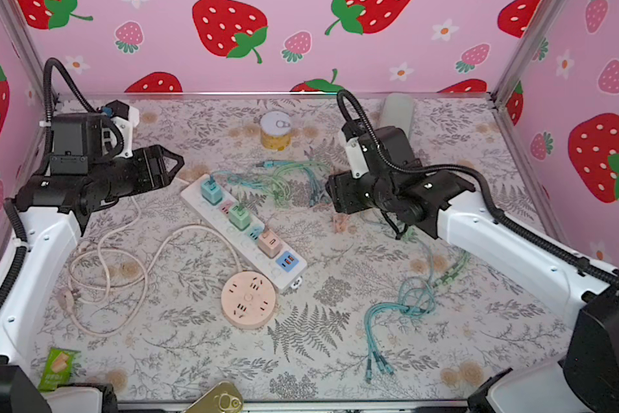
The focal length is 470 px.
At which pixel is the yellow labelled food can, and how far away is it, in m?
(275, 126), 1.105 m
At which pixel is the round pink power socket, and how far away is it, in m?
(248, 299), 0.873 m
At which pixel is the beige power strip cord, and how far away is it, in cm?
(140, 310), 88.9 cm
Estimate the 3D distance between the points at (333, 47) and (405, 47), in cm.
18.2
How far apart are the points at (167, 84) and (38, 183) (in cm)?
70.7
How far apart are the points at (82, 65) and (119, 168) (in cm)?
61.3
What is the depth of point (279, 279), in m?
0.901
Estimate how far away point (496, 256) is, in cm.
53.4
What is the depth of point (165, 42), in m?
1.157
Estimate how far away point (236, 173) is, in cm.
108.7
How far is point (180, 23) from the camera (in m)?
1.121
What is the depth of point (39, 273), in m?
0.483
